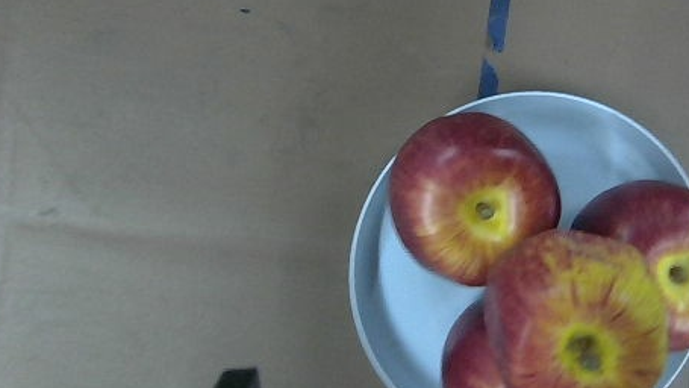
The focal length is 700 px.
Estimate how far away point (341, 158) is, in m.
0.353
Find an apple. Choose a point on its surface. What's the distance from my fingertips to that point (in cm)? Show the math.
Where the fingertips would meet: pixel (471, 384), depth ≈ 16.0 cm
Apple: pixel (471, 185), depth ≈ 28.6 cm
Forward = object depth − fingertip depth = 28.6 − 16.0 = 12.6 cm
Right of the fingertips ≈ 0.9 cm
Down from the fingertips ≈ -3.6 cm
Total distance = √(forward² + right² + down²) = √(12.6² + 0.9² + (-3.6)²) = 13.1 cm
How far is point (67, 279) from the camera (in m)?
0.348
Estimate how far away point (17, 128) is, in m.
0.343
